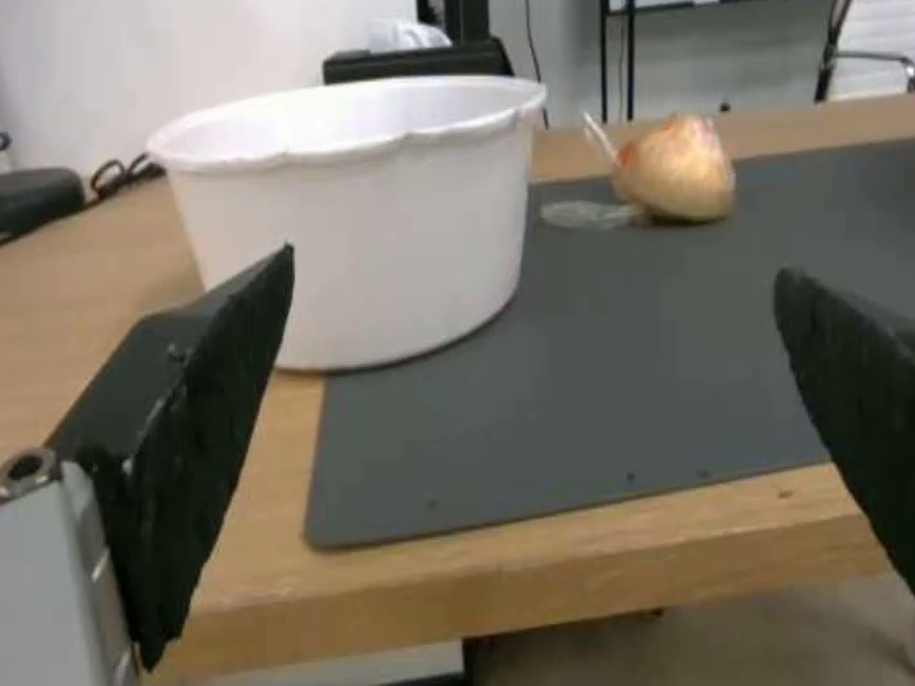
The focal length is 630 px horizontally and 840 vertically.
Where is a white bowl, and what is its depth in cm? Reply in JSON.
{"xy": [363, 209], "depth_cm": 29.0}
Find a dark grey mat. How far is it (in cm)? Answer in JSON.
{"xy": [664, 362], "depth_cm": 31.5}
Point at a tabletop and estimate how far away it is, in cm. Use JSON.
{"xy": [8, 362], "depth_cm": 37.2}
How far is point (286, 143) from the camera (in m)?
0.46
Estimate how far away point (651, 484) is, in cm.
24.4
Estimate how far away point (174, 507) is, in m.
0.09
